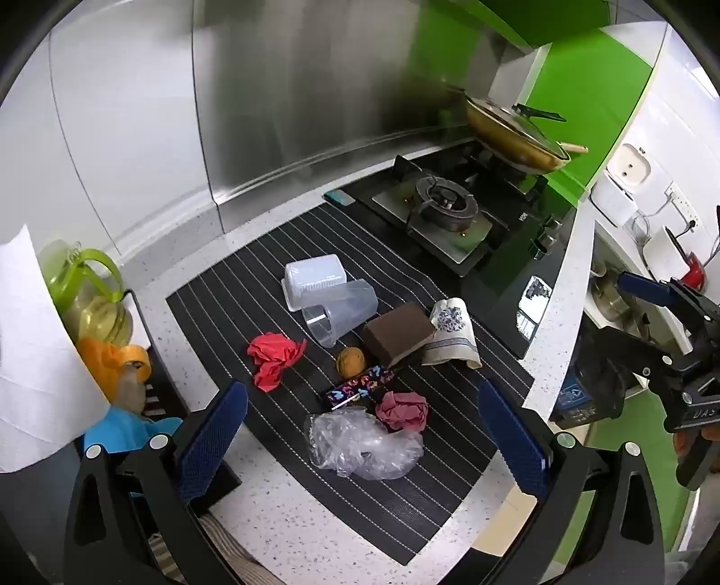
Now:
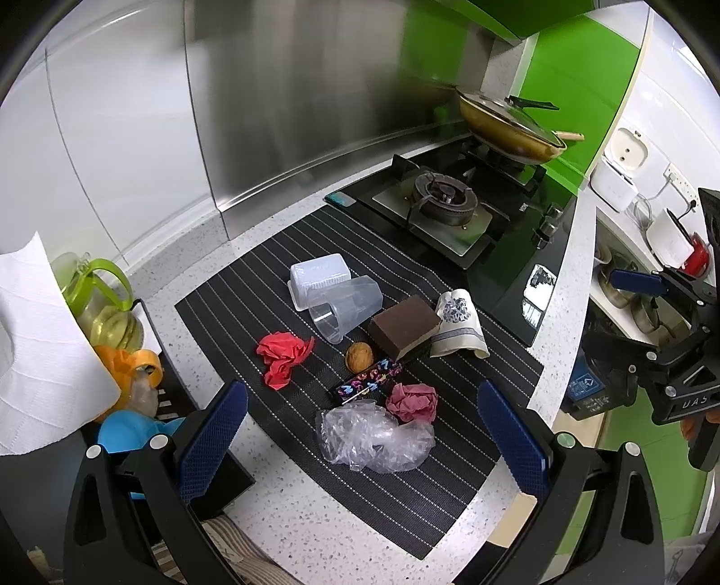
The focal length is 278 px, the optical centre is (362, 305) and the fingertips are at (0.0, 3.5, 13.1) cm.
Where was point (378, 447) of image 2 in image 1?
[366, 454]
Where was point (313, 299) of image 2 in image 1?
[307, 300]
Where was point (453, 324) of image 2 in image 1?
[447, 333]
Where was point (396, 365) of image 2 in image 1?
[387, 372]
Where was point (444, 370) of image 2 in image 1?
[435, 379]
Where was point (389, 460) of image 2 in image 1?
[377, 468]
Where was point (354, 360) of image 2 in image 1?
[346, 365]
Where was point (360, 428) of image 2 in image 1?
[349, 435]
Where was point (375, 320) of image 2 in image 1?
[368, 326]
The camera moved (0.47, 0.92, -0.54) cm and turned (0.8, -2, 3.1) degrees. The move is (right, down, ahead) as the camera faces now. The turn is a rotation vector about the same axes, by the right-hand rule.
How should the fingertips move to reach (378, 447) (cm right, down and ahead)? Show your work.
Same point in image 1: (366, 454)
Lens distortion: too large to triangulate
Depth ~ 23.9 cm
Right of the camera ~ 1.5 cm
Down from the camera ~ 13.4 cm
Offset = (right, down, depth) - fingertips = (1.5, 13.4, 23.9) - (0.0, 3.5, 13.1) = (1.5, 9.9, 10.8) cm
Would closing now pinch that exact spot? no
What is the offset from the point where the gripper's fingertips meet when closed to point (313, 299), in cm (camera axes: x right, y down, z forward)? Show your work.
Same point in image 1: (307, 300)
Lens distortion: small
Corrected for the turn = (307, 300) rotated by (-0.8, 2, -3.1) degrees = (317, 307)
Parallax in y = 307 - 299 = 8 px, too small to triangulate
Depth ~ 32.2 cm
Right of the camera ~ -5.8 cm
Down from the camera ~ -0.8 cm
Offset = (right, down, depth) - fingertips = (-5.8, -0.8, 32.2) - (0.0, 3.5, 13.1) = (-5.8, -4.3, 19.1) cm
Would closing now pinch that exact spot? no
